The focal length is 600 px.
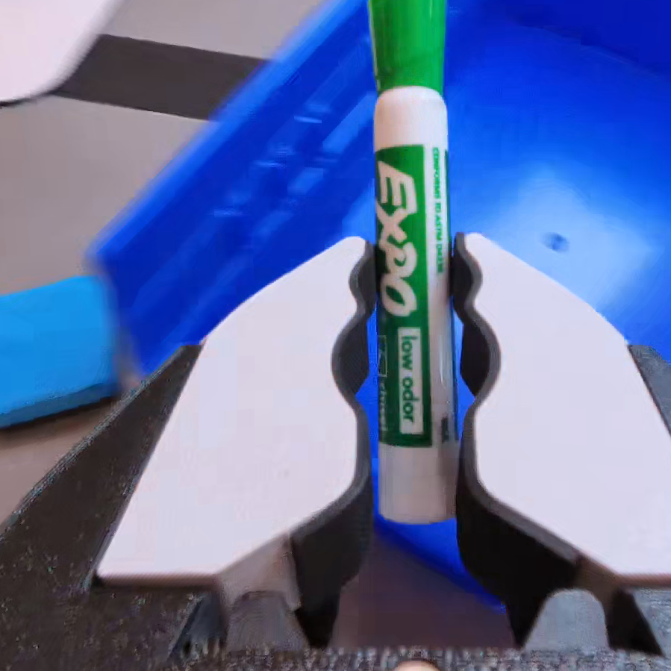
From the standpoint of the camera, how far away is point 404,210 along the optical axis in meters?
0.13

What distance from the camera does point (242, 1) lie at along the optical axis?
344mm

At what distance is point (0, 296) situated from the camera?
260mm

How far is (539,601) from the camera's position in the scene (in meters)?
0.07

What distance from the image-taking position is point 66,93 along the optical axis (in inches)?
12.79

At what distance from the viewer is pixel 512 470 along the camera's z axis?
7.4 centimetres

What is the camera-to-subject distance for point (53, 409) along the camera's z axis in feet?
0.83

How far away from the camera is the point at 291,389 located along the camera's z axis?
3.52 inches

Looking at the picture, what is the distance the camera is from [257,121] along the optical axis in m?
0.19
